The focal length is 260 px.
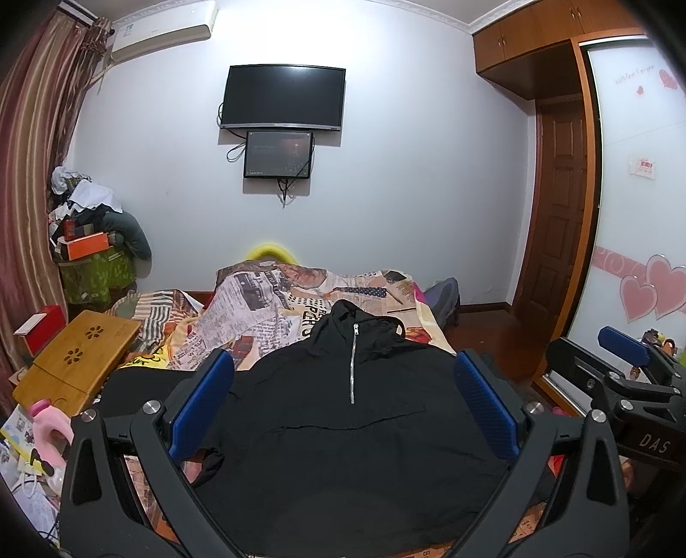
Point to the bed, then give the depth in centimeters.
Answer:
[412, 301], 101.6 centimeters

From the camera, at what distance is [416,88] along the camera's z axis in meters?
1.455

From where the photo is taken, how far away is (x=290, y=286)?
0.904m

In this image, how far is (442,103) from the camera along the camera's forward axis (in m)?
1.521

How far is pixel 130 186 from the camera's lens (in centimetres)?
127.0

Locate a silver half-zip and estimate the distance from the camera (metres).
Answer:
[352, 365], 0.527 metres

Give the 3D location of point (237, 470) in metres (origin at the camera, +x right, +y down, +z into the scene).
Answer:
(-0.153, 0.278, 0.282)

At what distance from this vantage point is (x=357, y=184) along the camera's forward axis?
1.617 m

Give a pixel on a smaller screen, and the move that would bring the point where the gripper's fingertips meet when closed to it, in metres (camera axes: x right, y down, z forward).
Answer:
(278,156), offset (-0.384, -0.740, 1.260)

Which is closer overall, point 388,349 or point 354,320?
point 388,349

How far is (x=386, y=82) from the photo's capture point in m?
1.409

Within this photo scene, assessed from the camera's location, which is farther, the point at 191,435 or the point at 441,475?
the point at 441,475

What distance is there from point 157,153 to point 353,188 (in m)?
1.347

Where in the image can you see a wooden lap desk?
[77, 361]

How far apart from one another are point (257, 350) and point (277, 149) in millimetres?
1193

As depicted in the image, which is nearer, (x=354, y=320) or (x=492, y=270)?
(x=354, y=320)

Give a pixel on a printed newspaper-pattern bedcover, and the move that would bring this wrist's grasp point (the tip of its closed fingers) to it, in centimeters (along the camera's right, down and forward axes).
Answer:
(257, 309), offset (-25.5, 6.1, 62.1)

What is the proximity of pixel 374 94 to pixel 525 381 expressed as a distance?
2055 millimetres

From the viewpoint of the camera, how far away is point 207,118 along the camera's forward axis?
127.3cm

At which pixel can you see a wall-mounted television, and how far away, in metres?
(283, 98), 1.279 metres

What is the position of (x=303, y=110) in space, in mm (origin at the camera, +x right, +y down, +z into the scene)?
(-241, -991, 1329)

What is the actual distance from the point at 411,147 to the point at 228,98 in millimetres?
1236

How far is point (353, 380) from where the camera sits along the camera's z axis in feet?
1.615
